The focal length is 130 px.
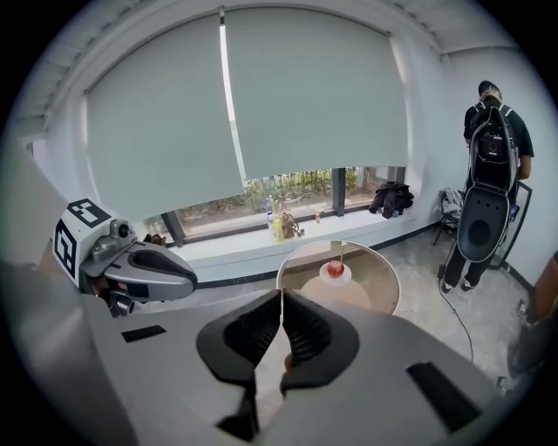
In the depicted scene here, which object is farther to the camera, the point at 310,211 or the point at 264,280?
the point at 310,211

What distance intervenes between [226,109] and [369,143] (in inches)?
50.69

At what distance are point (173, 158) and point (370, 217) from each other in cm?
195.7

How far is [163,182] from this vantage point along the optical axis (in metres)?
0.90

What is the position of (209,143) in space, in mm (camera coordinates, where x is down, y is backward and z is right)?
(-623, -857, -547)

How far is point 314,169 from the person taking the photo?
1064 mm

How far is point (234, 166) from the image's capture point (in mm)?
967

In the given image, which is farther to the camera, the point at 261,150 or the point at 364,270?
the point at 261,150

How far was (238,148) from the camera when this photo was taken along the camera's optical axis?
36.01 inches

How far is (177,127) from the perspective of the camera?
2.449 ft

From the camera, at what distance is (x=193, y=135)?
2.637 ft

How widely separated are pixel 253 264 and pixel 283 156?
37.68 inches

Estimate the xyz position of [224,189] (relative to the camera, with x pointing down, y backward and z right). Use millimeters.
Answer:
(-284, -1027, -463)

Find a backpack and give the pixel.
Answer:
[493, 138]

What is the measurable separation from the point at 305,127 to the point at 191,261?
1500 millimetres

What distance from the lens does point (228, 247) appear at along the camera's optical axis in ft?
3.71

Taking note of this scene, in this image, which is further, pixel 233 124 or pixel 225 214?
pixel 225 214

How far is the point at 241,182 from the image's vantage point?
3.362ft
